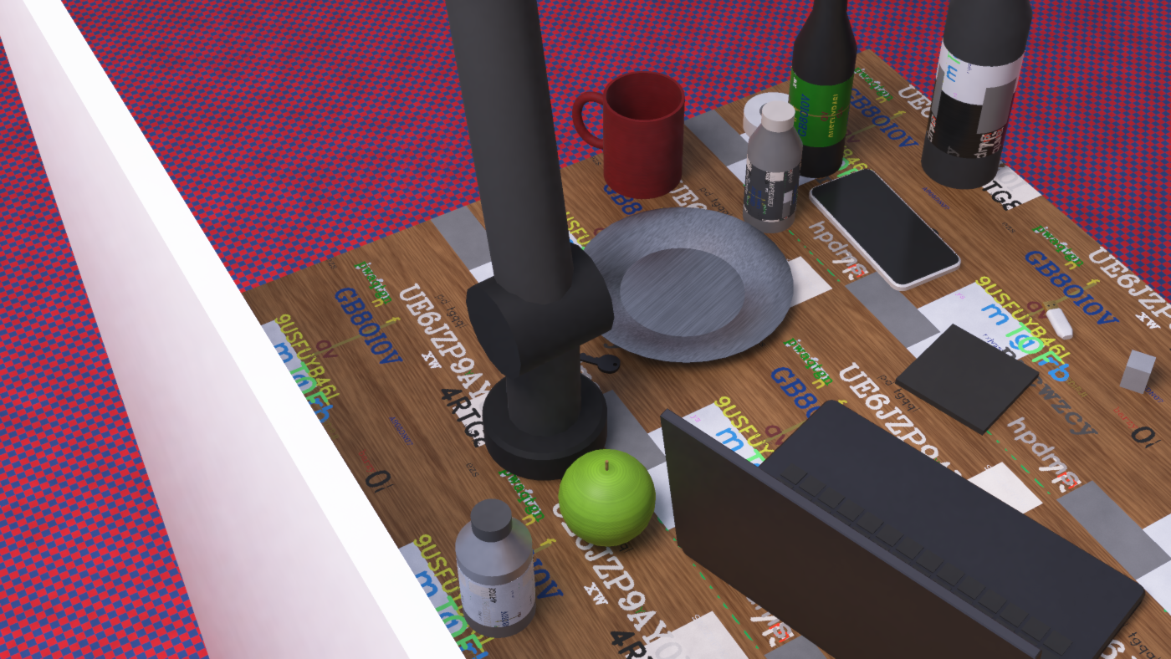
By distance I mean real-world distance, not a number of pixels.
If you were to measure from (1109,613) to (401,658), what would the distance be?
28.71 inches

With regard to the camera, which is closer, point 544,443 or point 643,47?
point 544,443

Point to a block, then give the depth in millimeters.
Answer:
(1137,371), 1390 millimeters

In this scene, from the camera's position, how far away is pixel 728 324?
1462 millimetres

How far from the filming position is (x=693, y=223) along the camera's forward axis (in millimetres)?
1543

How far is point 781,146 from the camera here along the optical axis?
1481mm

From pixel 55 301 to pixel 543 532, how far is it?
1.685 m

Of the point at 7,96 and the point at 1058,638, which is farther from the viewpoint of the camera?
the point at 7,96

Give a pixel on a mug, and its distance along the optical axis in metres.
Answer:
(638, 144), 1.537 metres

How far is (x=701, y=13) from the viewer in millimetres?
3286

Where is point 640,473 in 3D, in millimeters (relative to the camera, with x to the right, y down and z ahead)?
(43, 114, 1270)

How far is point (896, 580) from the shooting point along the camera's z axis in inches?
41.74

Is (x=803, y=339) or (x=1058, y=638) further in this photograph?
(x=803, y=339)

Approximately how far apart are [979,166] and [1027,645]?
2.220ft

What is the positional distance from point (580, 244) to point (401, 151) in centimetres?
151.4

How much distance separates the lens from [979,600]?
1.244 m

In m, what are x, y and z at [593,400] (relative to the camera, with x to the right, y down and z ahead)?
(0.007, 0.060, 1.361)

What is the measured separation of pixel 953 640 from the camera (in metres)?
1.062

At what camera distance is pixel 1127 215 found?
2853 millimetres
